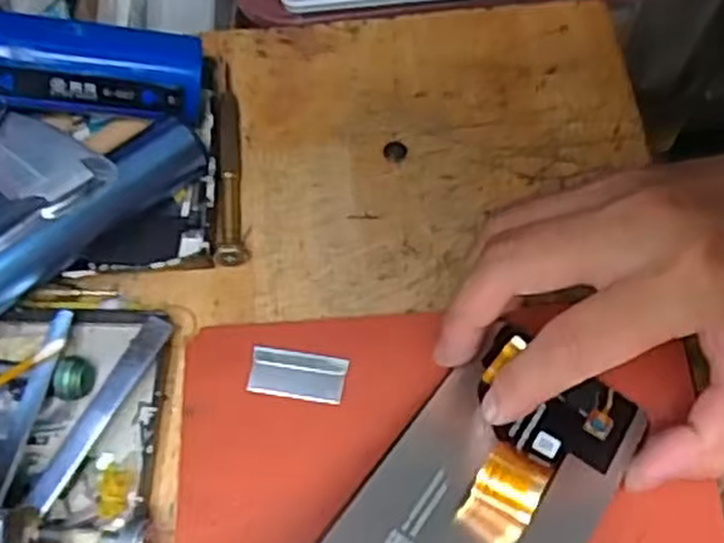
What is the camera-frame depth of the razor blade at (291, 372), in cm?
32.7
